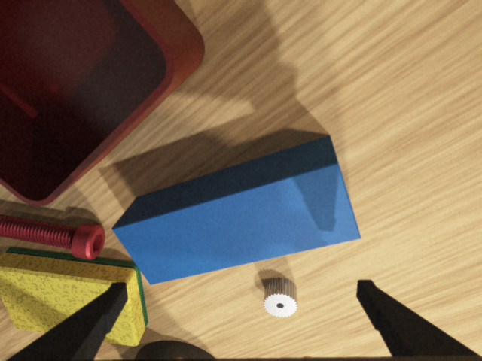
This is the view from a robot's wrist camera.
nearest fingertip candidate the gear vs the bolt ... gear
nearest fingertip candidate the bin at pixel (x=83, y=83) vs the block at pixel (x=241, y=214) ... block
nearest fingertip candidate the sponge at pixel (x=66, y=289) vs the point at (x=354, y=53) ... point at (x=354, y=53)
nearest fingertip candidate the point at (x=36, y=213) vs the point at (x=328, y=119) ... point at (x=328, y=119)
